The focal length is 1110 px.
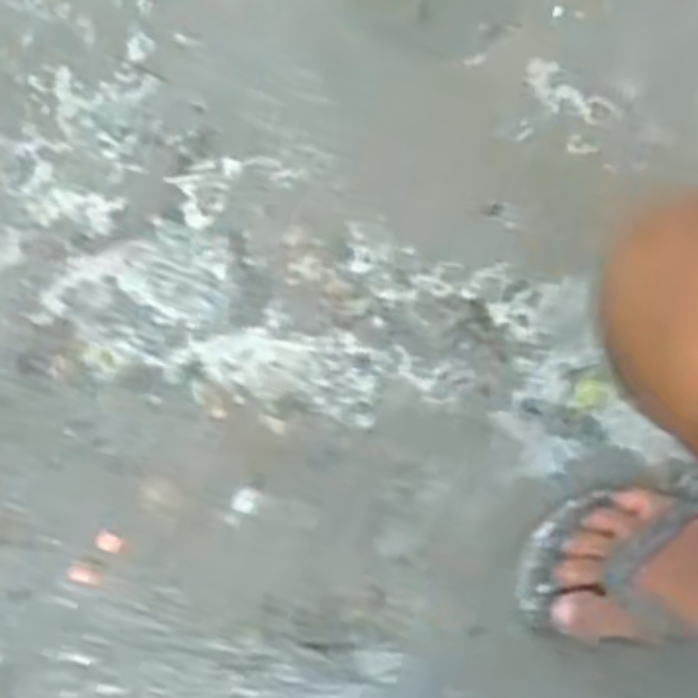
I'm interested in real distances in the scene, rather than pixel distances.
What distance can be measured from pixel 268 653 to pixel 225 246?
34.6 cm

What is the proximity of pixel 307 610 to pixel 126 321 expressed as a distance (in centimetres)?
28.0

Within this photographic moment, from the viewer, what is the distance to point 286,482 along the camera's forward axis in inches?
33.92

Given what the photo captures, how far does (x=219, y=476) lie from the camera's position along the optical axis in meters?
0.865

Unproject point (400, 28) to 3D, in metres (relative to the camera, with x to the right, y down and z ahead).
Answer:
(0.050, -0.311, 1.044)

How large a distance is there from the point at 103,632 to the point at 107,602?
20 millimetres

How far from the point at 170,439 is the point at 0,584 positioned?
157 millimetres

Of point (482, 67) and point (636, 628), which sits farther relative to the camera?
point (482, 67)

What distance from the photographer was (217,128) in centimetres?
101.2

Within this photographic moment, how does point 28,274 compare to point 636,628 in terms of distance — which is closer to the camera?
point 636,628

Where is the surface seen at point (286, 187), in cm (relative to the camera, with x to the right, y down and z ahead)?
(-5.6, -14.6, 98.2)

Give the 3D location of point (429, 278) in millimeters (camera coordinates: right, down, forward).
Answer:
(69, -62, 937)

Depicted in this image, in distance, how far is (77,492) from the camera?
86.7 cm

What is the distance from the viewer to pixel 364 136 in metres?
0.993

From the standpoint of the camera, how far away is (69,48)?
1073 millimetres

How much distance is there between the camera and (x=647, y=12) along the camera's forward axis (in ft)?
3.518

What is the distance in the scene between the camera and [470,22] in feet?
3.486

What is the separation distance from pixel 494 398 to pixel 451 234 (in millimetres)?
156

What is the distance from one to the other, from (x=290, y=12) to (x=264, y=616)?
56.7 cm

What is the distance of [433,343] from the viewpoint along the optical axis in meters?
0.908
